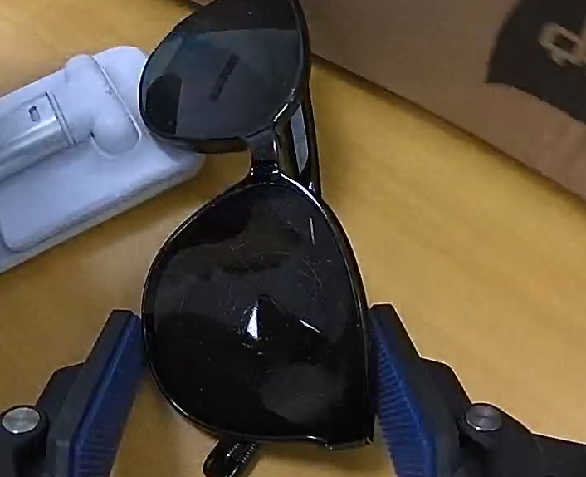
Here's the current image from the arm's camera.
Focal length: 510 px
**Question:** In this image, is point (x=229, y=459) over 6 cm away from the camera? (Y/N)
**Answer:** Y

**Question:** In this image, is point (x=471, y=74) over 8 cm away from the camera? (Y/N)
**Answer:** Y

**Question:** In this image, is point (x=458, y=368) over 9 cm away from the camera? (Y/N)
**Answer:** Y

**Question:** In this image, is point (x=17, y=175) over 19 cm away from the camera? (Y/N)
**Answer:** N

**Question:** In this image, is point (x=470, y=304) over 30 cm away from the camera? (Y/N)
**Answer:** N

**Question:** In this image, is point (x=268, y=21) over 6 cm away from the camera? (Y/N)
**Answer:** Y

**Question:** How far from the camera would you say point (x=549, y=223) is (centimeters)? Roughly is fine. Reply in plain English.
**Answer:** Point (x=549, y=223) has a depth from the camera of 15 cm.

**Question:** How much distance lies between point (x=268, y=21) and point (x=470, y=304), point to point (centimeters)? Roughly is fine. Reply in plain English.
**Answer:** The Euclidean distance from point (x=268, y=21) to point (x=470, y=304) measures 10 cm.

